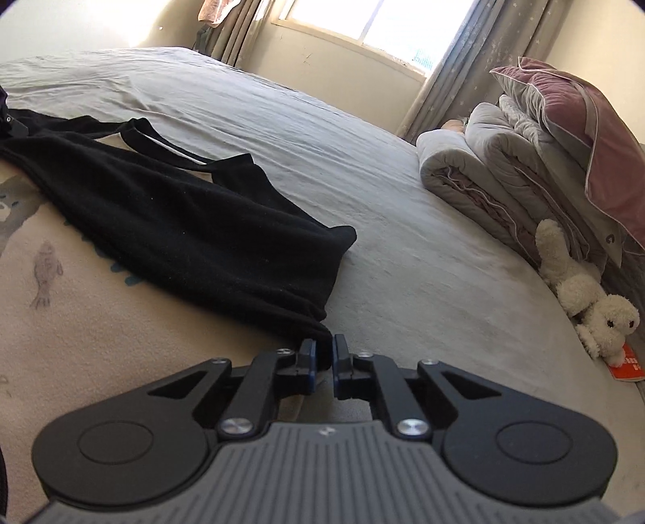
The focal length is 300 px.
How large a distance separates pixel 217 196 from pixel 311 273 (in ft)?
0.283

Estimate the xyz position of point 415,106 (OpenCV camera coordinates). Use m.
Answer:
(0.666, -1.195, 1.923)

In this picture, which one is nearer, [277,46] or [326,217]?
[326,217]

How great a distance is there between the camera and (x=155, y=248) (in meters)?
0.153

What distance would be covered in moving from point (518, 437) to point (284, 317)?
0.112 metres

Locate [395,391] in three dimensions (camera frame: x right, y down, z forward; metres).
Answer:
(0.019, 0.032, 0.073)

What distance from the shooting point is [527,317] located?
0.336 meters

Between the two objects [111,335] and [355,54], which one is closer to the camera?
[111,335]

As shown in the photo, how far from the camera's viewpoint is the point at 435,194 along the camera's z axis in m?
0.624

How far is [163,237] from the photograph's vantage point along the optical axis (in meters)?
0.165

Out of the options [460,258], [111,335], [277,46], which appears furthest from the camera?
[277,46]

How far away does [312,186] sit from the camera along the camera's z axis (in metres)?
0.355

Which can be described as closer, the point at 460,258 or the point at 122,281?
the point at 122,281

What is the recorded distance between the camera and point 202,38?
177.6cm

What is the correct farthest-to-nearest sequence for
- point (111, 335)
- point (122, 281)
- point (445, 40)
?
point (445, 40) > point (122, 281) > point (111, 335)

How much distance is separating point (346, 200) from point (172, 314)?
0.881ft

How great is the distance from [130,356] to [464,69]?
2.476 m

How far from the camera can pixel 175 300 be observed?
0.474ft

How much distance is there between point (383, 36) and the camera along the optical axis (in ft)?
6.200

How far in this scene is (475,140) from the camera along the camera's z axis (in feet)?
2.114

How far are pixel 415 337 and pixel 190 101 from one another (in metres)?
0.556

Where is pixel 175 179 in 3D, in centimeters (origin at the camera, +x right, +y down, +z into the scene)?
(-11.3, -6.7, 20.2)

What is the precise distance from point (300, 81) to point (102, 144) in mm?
2369
